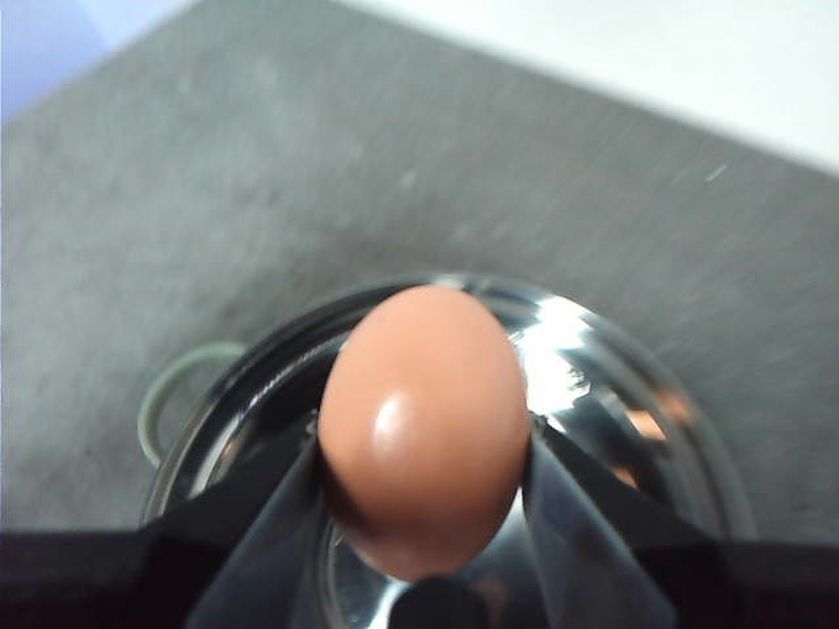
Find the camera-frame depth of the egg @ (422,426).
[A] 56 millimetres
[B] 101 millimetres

B

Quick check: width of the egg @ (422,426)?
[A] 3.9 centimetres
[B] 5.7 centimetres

A

